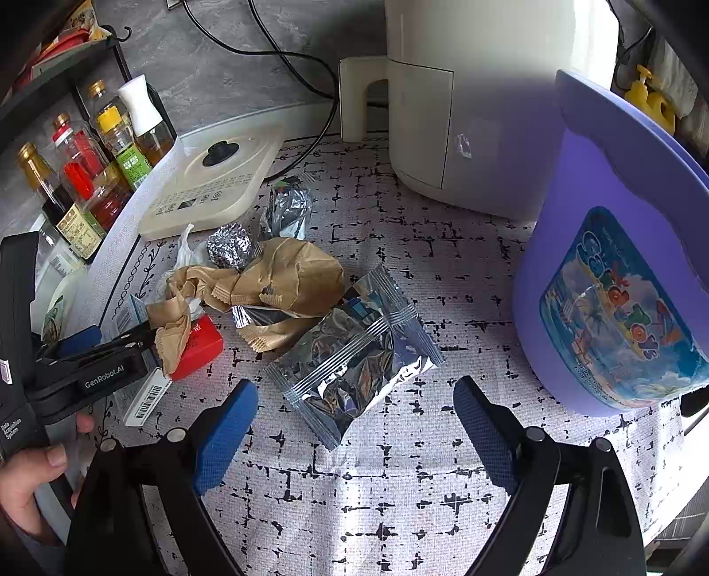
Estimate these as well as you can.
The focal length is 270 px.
the point at (479,182) distance to camera ... 19.8 cm.
greater camera distance (the point at (193,410), the point at (329,511)) ... The point at (193,410).
distance from the point at (241,370) to the point at (571,364) ... 21.0 cm.
depth of the point at (223,259) ... 18.8 cm.
